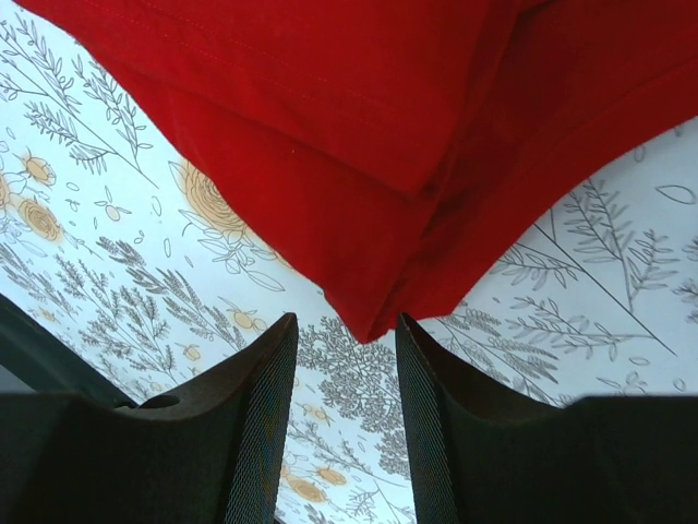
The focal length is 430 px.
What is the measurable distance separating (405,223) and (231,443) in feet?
0.312

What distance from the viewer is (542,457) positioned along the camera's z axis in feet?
0.138

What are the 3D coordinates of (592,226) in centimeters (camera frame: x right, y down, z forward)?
(8.2, -1.4, 14.4)

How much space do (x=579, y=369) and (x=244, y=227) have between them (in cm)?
15.8

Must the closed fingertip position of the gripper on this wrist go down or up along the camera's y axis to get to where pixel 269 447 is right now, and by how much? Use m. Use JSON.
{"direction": "down", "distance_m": 0.022}

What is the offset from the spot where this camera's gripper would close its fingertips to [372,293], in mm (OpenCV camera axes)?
(10, -9, 13)

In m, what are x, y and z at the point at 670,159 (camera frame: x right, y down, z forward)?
(0.095, -0.032, 0.126)

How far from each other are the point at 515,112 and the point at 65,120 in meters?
0.200

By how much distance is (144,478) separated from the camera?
47 millimetres

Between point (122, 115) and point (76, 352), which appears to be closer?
point (122, 115)

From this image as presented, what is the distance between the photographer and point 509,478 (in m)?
0.050

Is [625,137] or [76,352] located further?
[76,352]

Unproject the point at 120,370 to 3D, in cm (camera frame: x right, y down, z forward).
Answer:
(-17.4, 7.9, 32.3)

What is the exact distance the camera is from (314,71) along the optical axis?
12.6 centimetres

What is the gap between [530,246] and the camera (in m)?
0.156

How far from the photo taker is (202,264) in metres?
0.224

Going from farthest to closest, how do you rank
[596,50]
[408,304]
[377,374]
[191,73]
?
[377,374] > [408,304] > [191,73] > [596,50]

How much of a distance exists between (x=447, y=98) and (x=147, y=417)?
108 millimetres

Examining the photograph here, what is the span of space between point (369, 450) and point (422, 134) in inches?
8.16

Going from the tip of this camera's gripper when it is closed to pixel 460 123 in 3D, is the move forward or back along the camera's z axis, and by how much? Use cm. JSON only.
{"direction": "back", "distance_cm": 3.0}

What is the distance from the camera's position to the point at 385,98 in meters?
0.122

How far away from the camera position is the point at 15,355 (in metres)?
0.375

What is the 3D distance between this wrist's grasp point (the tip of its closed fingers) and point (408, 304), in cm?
3.6

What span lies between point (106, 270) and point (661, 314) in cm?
28.0

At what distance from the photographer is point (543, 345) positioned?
0.582 ft

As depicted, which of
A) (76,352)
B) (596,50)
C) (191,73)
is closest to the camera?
(596,50)

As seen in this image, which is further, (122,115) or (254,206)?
(122,115)
